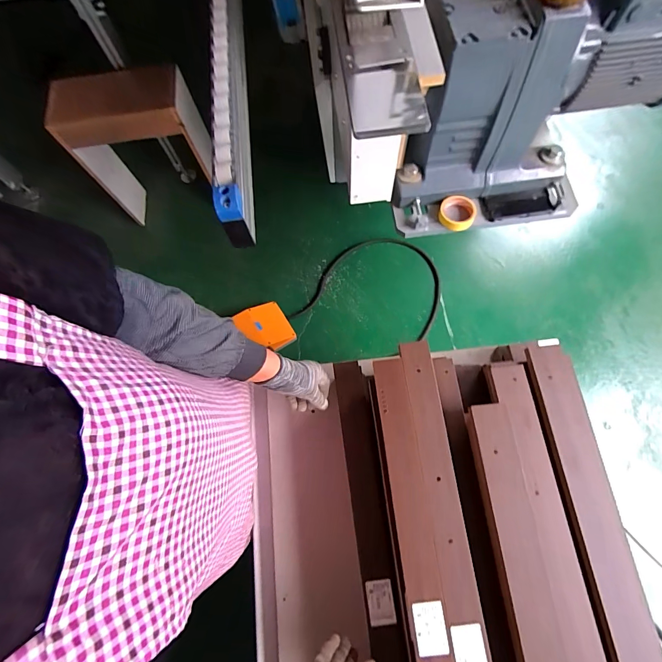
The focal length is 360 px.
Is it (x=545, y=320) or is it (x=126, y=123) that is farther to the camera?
(x=545, y=320)

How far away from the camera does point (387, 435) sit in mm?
583

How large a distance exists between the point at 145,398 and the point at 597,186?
2005 millimetres

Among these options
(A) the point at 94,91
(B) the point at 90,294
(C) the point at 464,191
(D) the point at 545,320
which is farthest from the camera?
(D) the point at 545,320

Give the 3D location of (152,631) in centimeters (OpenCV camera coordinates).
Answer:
(-11.6, 19.6, 22.9)

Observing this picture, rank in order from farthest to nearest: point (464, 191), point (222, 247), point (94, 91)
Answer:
point (222, 247)
point (94, 91)
point (464, 191)

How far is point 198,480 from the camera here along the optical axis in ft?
0.977

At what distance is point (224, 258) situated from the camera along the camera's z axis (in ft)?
5.454

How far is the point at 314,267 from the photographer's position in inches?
61.79

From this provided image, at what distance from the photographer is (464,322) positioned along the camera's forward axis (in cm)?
149.2

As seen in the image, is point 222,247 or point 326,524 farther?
point 222,247

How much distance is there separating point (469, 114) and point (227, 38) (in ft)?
1.659

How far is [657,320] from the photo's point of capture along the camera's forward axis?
1502 mm

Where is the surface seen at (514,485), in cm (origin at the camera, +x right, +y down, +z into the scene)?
(30.1, 25.4, 58.7)

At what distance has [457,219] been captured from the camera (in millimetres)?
974

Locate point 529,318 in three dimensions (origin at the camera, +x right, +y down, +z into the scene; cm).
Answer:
(82.3, -5.1, 149.9)

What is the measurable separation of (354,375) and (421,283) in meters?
0.966

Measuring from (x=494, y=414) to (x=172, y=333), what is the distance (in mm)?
506

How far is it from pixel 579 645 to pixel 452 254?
1309 millimetres

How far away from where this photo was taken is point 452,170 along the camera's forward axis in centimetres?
91.0

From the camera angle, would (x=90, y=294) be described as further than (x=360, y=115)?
No

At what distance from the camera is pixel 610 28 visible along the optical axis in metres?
0.717

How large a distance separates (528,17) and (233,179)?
2.013 ft
